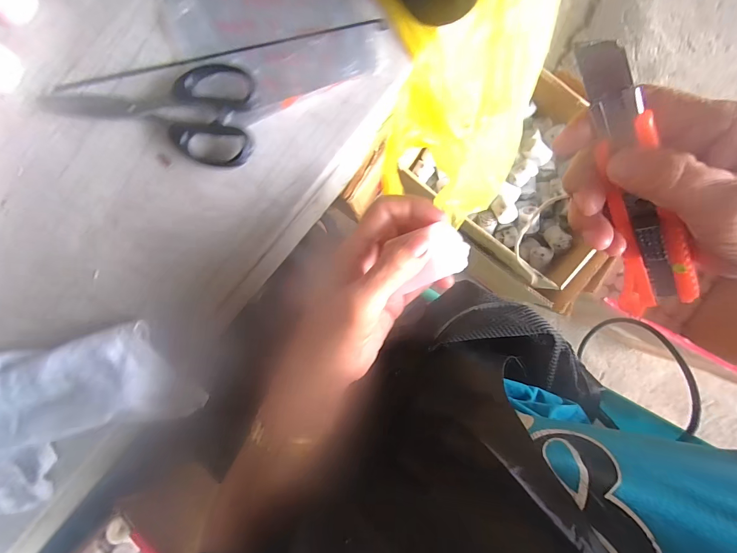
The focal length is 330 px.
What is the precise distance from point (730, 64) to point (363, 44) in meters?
1.274

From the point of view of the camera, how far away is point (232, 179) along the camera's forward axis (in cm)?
23.9

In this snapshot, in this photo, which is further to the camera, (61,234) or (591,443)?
(61,234)

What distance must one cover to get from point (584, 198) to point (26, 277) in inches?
15.56

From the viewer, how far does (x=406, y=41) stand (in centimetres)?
22.7

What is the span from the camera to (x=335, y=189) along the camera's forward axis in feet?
0.863

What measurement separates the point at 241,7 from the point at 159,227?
170mm

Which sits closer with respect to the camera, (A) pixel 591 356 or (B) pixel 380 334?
(B) pixel 380 334

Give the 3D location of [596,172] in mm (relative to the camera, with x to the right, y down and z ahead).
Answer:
(122, -56, 175)

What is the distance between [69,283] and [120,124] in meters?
0.126

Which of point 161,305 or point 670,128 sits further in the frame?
point 161,305

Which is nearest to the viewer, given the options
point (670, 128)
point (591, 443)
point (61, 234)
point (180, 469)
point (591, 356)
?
point (670, 128)

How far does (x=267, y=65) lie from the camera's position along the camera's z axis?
0.229 meters

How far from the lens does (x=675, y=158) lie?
0.144 metres

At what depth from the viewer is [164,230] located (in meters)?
0.246

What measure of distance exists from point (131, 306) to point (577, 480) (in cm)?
31.0

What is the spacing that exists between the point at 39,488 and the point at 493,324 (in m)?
0.406

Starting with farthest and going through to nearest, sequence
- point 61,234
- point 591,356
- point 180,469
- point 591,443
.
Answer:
point 591,356, point 180,469, point 61,234, point 591,443

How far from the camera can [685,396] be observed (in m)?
0.877

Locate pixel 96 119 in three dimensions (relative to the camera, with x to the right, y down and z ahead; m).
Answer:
(-0.201, -0.116, 0.243)

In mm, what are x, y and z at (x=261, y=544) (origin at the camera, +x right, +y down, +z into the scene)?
(-70, 176, 215)

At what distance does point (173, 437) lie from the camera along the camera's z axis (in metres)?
0.394

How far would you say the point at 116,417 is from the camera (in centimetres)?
24.3
